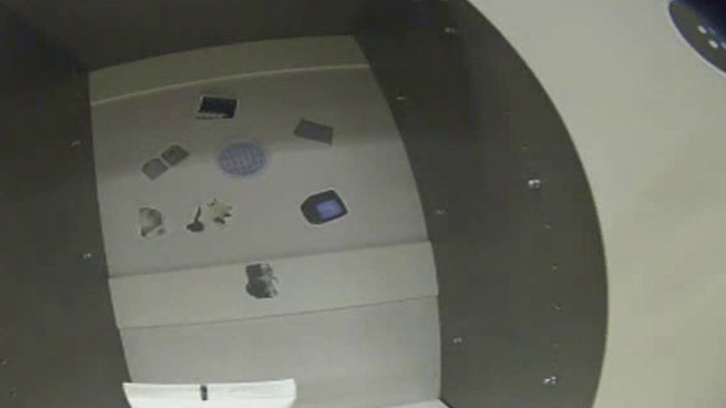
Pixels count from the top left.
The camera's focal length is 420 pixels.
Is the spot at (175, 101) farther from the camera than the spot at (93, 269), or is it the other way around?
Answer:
the spot at (175, 101)
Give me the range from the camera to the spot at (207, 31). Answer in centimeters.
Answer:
51.5 centimeters
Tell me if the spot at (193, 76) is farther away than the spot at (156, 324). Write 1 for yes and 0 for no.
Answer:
1
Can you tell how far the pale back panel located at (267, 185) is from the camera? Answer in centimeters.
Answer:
53.4 centimeters
